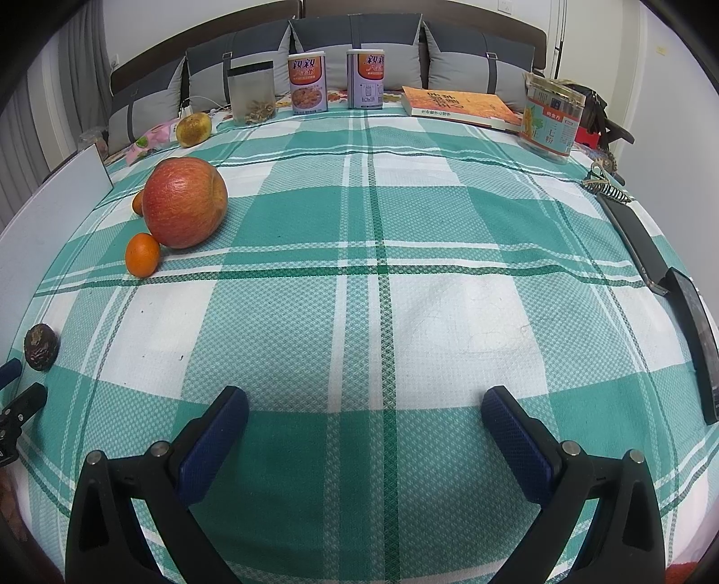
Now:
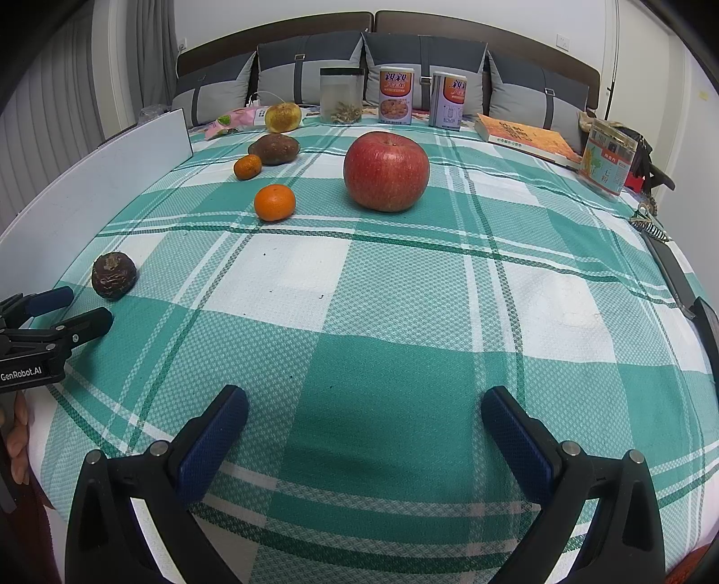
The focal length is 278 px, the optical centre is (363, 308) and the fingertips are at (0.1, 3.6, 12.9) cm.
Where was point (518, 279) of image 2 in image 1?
[407, 298]
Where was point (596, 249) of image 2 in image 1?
[532, 230]
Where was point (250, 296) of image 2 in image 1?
[129, 363]
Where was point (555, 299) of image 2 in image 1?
[460, 318]
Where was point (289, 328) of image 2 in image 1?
[156, 395]
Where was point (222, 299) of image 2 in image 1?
[110, 368]
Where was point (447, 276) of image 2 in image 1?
[310, 312]
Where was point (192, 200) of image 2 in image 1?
[101, 248]
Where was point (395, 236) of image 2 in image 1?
[261, 265]
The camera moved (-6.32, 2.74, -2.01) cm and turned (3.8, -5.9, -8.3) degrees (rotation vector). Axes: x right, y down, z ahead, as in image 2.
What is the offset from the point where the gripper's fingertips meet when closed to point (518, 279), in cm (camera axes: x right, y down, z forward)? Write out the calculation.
Same point in image 1: (407, 298)
Lens distortion: too large to triangulate
Depth by eye ~ 15.9 cm
Right of the camera ~ 10.0 cm
Down from the camera ~ -1.9 cm
From the fingertips = (right, down, depth) - fingertips = (10.0, -1.9, 15.9) - (0.1, 3.6, 12.9) = (9.9, -5.5, 3.0) cm
Between the fingers? no
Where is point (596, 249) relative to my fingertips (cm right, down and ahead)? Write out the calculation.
Same point in image 1: (532, 230)
Lens distortion: too large to triangulate
Depth by eye ~ 18.9 cm
Right of the camera ~ 22.0 cm
Down from the camera ~ -5.6 cm
From the fingertips = (right, down, depth) - fingertips = (22.0, -5.6, 18.9) - (0.1, 3.6, 12.9) = (21.9, -9.2, 6.0) cm
Between the fingers? no
